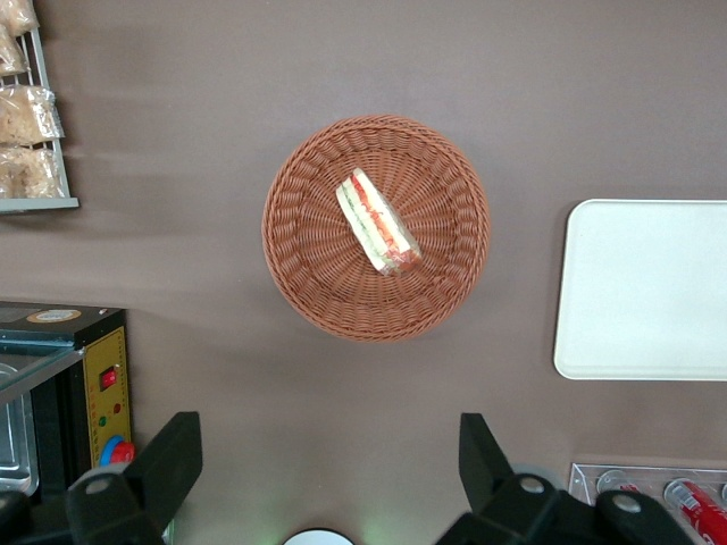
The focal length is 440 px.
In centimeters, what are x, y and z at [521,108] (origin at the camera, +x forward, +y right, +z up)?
(58.9, 20.9, 22.9)

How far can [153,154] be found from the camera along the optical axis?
1.995ft

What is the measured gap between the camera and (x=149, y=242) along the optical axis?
2.077 feet

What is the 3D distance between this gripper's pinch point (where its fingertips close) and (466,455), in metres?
0.051

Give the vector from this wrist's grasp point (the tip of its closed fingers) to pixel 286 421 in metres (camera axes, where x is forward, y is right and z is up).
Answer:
(0.523, -0.112, -0.171)

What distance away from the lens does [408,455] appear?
27.37 inches

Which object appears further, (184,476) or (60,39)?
(60,39)

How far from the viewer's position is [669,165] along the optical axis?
23.68 inches

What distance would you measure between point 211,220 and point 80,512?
1.865 feet

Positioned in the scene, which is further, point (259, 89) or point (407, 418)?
point (407, 418)

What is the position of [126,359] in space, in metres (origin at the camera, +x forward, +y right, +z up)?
(0.667, -0.365, -0.123)

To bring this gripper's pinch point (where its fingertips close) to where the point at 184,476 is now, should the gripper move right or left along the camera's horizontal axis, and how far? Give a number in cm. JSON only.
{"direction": "left", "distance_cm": 4.4}

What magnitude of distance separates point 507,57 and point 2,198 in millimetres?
678

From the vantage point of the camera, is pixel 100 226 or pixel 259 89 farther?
pixel 100 226

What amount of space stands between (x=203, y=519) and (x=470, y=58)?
2.667 ft

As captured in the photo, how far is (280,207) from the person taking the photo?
57.7cm

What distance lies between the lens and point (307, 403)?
2.230 feet

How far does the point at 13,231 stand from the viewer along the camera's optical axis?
63.3cm

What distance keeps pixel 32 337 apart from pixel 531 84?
71.2 centimetres

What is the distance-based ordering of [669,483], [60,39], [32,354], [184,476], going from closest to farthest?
[184,476], [32,354], [60,39], [669,483]

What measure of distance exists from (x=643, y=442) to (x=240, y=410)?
0.632 meters

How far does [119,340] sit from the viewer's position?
63.1 cm

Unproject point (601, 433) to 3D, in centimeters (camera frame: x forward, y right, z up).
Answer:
(68.3, 36.6, -24.2)

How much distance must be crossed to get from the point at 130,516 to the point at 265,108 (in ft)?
1.908

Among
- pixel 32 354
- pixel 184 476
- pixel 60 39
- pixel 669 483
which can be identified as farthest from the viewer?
pixel 669 483

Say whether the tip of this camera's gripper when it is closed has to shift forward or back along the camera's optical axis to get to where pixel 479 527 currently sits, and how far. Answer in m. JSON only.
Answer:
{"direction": "back", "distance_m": 0.079}

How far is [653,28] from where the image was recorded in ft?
1.863
